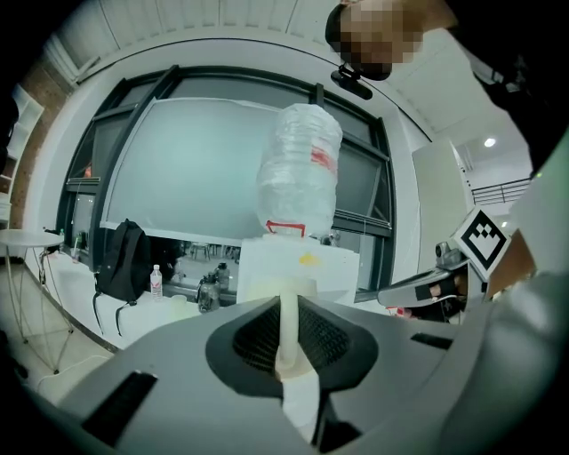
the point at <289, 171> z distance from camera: 32.1 centimeters
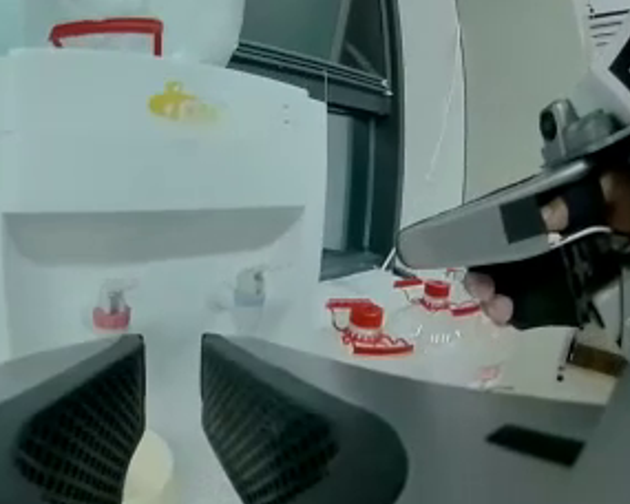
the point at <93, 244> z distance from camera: 17.8 centimeters
